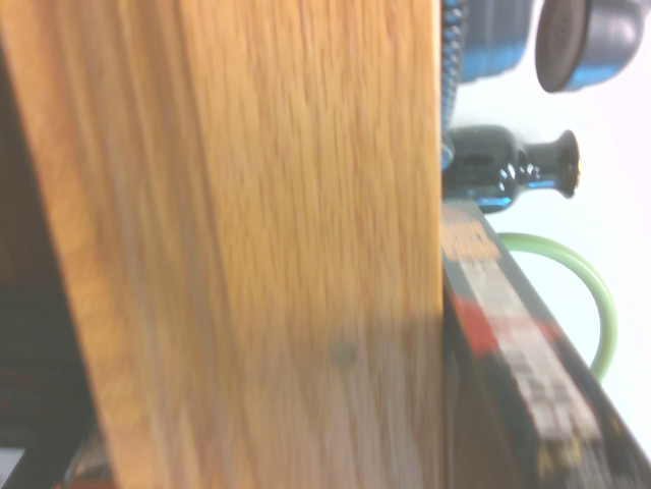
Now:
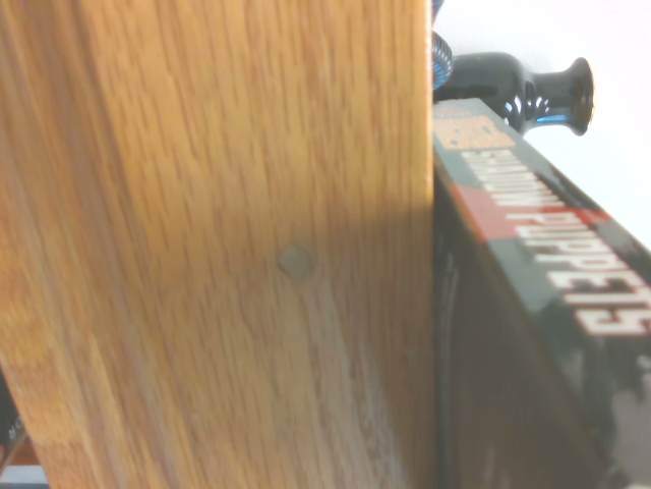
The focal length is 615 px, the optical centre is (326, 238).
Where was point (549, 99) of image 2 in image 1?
[540, 167]
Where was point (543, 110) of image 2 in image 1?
[535, 176]
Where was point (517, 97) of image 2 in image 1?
[510, 165]
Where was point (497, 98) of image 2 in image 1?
[493, 166]
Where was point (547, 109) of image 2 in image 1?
[538, 176]
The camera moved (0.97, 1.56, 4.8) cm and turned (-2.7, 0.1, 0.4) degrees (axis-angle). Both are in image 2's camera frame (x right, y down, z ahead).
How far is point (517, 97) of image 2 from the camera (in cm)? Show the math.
In image 1: (510, 165)
Lens distortion: small
With the camera's turn undone = (510, 165) rotated by (2.7, -0.1, -0.4) degrees = (509, 134)
Parallax in y = 134 - 97 = 37 px
Pixels from centre = 134 - 238 = -104 px
Depth = (focal length * move down - pixels from centre * move ahead) / parallax = (615 * 1.56 - (-104) * 4.8) / 37 = (959.4 - (-499.2)) / 37 = 1458.6 / 37 = 39.4 cm
